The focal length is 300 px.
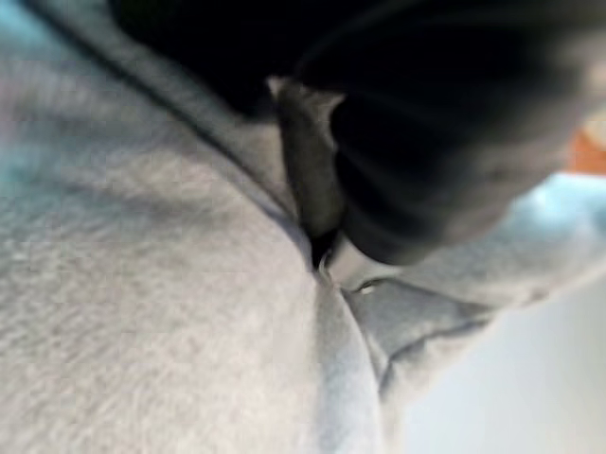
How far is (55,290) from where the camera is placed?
0.064 meters

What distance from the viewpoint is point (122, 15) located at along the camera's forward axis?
0.236ft

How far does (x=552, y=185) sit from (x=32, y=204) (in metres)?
0.134

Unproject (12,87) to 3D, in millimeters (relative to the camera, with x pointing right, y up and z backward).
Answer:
(-70, 37, -70)

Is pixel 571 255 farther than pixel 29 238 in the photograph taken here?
Yes

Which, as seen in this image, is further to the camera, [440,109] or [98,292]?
[98,292]

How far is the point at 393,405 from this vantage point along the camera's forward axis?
0.117 meters

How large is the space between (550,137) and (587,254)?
0.058 meters

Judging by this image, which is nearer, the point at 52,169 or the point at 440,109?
the point at 440,109

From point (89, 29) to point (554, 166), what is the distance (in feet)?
0.369

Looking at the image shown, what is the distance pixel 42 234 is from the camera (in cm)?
6.6

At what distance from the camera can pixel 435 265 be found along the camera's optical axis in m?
0.094

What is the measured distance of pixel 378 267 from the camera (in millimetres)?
87

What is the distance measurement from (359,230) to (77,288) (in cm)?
6.7

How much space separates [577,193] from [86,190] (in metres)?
0.131

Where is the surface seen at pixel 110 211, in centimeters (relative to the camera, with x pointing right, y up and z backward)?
(-4.9, 0.8, -7.4)

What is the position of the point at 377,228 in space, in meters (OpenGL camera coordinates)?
(0.017, 0.004, -0.075)

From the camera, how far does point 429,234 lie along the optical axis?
70mm

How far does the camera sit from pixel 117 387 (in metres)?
0.065

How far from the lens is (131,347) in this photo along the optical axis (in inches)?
2.74

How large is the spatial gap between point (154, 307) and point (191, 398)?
2.5cm
